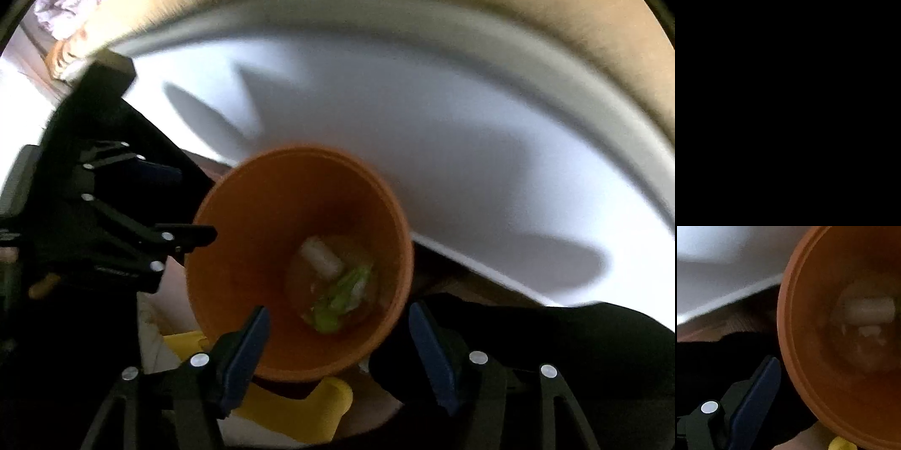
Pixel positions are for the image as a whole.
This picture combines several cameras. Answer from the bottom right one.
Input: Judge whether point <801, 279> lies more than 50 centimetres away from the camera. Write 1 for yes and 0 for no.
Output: 0
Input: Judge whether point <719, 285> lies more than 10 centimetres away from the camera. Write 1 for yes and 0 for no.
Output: 1
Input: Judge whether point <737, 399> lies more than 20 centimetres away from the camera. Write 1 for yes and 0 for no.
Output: 0
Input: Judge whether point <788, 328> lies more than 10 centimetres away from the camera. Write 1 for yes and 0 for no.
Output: 1
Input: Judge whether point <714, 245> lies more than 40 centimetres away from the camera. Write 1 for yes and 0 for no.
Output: 0
